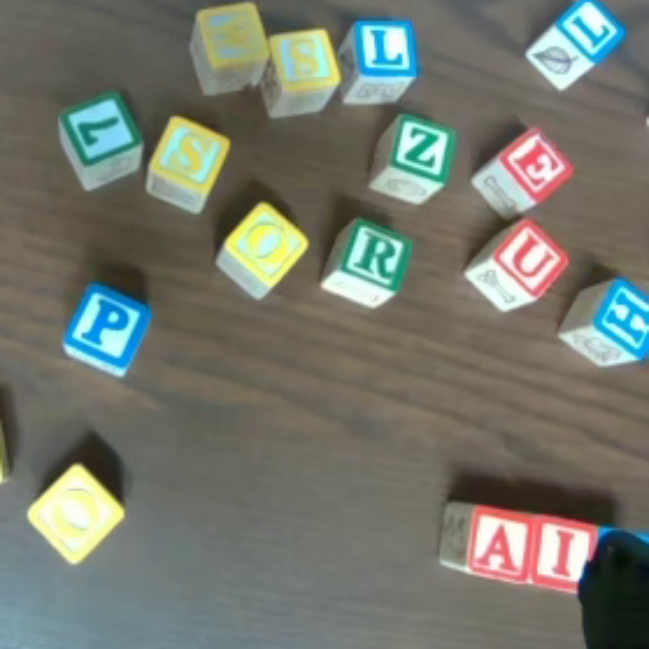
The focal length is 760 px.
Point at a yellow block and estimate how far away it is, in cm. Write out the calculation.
Position in the image: (75, 515)
Edges: (48, 541), (102, 487)
Size in the image = sqrt((102 - 48)**2 + (541 - 487)**2) = 76 px
Actual size ~ 3.1 cm
Depth = focal length * actual size / size in the image = 760 * 3.1 / 76 = 31.0 cm
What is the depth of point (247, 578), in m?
0.344
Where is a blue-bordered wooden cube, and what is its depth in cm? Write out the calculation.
Position in the image: (110, 322)
Edges: (92, 364), (122, 296)
Size in the image = sqrt((122 - 92)**2 + (364 - 296)**2) = 74 px
Actual size ~ 3.2 cm
Depth = focal length * actual size / size in the image = 760 * 3.2 / 74 = 32.9 cm
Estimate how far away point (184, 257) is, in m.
0.369
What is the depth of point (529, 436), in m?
0.377
